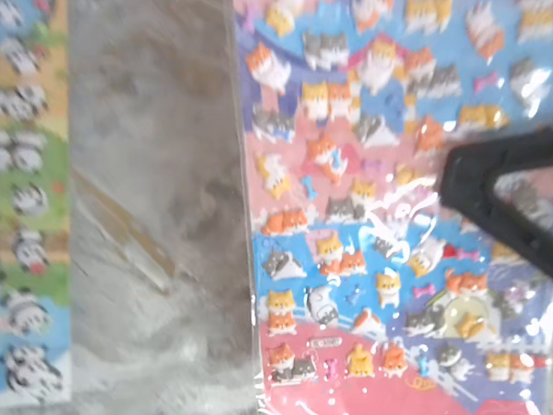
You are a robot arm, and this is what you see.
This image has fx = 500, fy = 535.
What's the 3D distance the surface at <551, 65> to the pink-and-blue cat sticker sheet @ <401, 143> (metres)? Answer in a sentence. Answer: The actual distance between the surface at <551, 65> and the pink-and-blue cat sticker sheet @ <401, 143> is close to 0.044 m.
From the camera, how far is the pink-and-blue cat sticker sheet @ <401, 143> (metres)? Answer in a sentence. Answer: Along the camera's viewing axis, the pink-and-blue cat sticker sheet @ <401, 143> is 0.146 m out.
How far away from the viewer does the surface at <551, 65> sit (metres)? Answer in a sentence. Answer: The distance between the lens and the surface at <551, 65> is 0.137 m.
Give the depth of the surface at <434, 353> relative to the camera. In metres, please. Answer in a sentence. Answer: From where the picture was taken, the surface at <434, 353> is about 0.152 m away.
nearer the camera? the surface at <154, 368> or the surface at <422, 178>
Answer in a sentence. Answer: Of the two, the surface at <154, 368> and the surface at <422, 178>, the one nearest the camera is the surface at <422, 178>.
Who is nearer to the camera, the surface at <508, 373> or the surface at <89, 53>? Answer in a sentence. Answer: Between the surface at <508, 373> and the surface at <89, 53>, the one more in the foreground is the surface at <508, 373>.
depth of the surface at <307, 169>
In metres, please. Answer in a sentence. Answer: From where the picture was taken, the surface at <307, 169> is about 0.149 m away.
